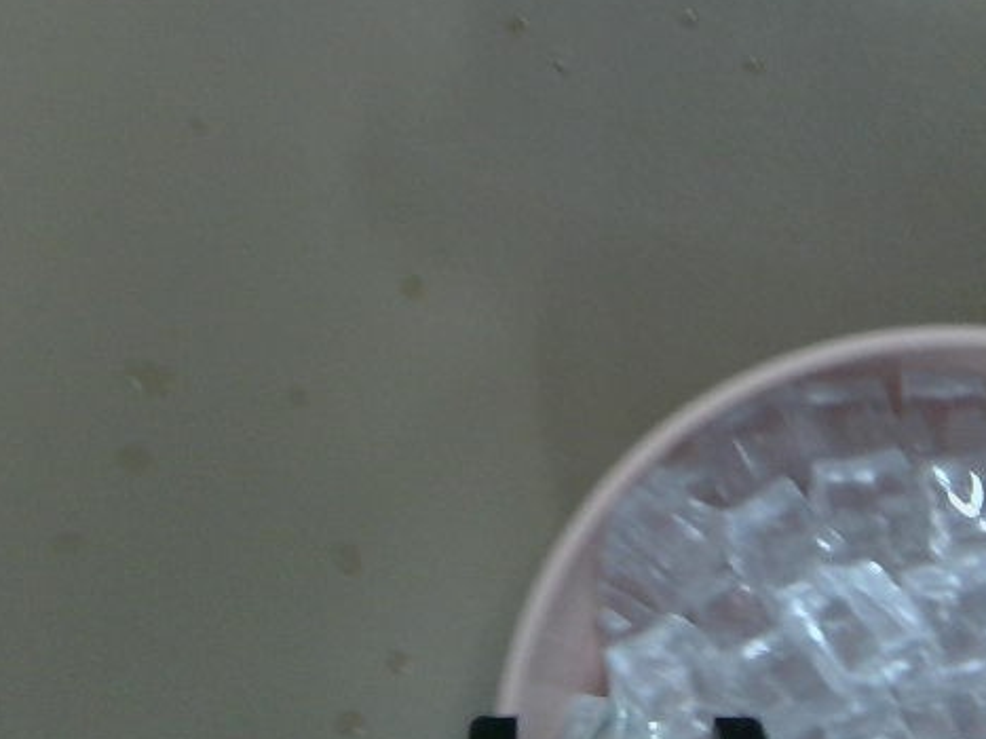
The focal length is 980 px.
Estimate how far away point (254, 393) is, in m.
0.33
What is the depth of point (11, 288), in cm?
33.5
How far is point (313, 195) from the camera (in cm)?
32.4
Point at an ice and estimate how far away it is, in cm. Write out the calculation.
Location: (864, 495)
Opposite edges: (860, 456), (878, 560)
Span in pixels = √((878 - 860)² + (560 - 456)²) = 106 px
True span ≈ 2.6 cm
Distance from the camera = focal length × true span / span in pixels = 980 × 2.6 / 106 = 24.0 cm
